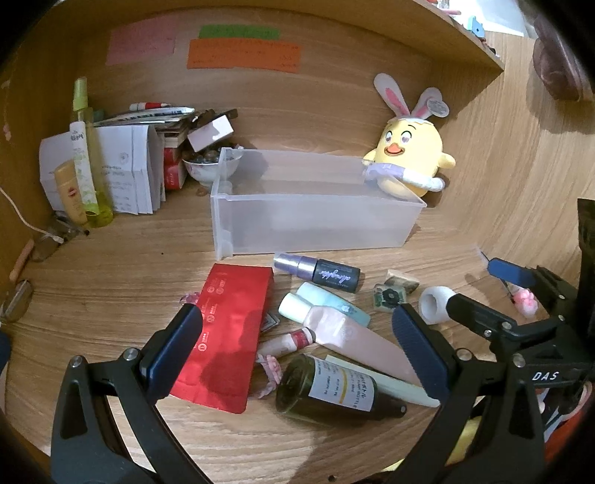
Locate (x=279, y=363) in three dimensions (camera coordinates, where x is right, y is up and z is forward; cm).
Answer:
(-1.4, -9.4, 16.0)

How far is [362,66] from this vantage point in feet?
1.19

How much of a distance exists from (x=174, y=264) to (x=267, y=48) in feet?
1.30

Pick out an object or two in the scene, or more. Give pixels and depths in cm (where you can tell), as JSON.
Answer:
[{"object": "tall yellow spray bottle", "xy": [89, 156]}, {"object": "white foam roll", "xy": [433, 305], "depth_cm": 19.7}, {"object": "dark green glass bottle", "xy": [335, 391]}, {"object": "dark purple-capped bottle", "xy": [320, 274], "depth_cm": 21.9}, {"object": "yellow bunny-eared plush", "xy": [407, 164], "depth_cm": 37.5}, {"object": "empty clear plastic bin", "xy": [312, 220]}]

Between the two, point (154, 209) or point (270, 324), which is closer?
point (270, 324)

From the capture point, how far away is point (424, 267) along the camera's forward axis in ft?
0.92

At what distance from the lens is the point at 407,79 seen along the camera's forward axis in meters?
0.39

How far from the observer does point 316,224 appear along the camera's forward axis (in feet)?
0.81

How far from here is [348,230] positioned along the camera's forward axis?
0.865 ft

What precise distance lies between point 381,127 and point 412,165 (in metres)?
0.16

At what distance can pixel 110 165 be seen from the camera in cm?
22.7

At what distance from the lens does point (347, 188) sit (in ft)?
1.33

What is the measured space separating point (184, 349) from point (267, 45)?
1.516 ft

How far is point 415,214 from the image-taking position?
0.27 meters

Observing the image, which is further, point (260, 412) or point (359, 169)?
point (359, 169)

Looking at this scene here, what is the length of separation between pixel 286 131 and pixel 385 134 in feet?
0.68

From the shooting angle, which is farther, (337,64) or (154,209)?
(337,64)

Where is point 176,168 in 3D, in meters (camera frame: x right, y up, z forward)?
(-0.190, 0.115, 0.311)
